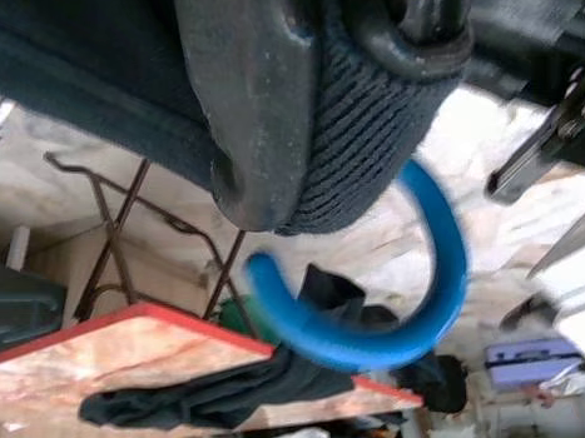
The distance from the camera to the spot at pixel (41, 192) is 1.209 m.
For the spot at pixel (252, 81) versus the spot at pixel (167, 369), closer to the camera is the spot at pixel (252, 81).
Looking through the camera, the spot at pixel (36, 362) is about 0.842 m away.
